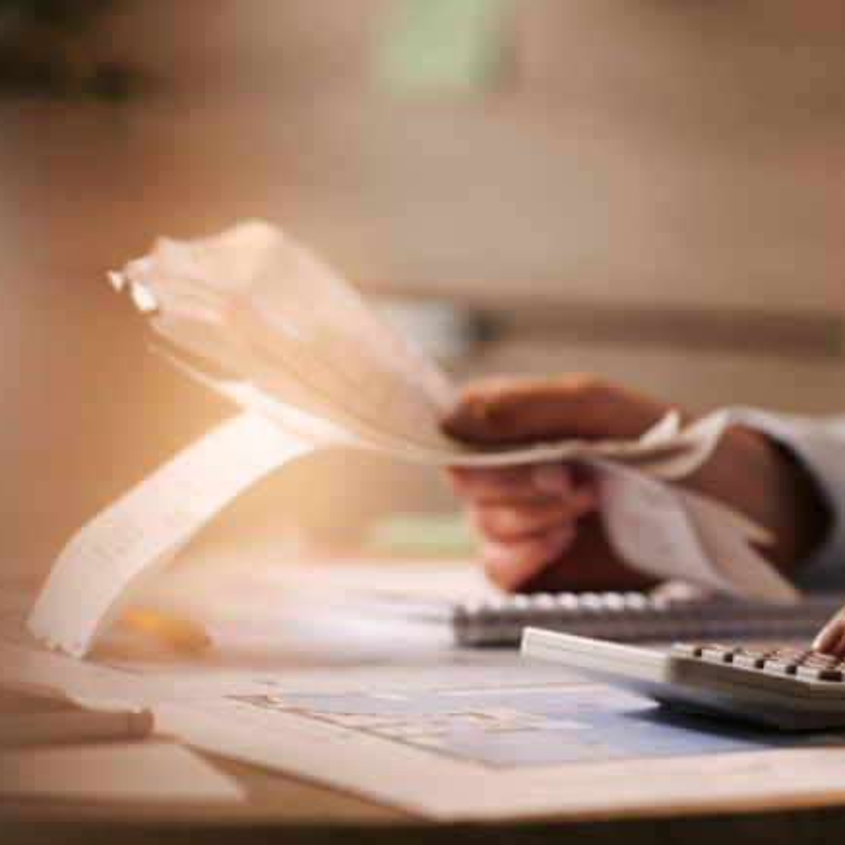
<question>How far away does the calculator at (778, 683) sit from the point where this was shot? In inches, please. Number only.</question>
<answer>24.4</answer>
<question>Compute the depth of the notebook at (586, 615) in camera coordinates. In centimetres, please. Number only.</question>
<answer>84.1</answer>
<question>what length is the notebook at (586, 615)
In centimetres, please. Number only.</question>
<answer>19.7</answer>
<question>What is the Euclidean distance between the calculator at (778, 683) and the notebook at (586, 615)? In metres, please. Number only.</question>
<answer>0.226</answer>
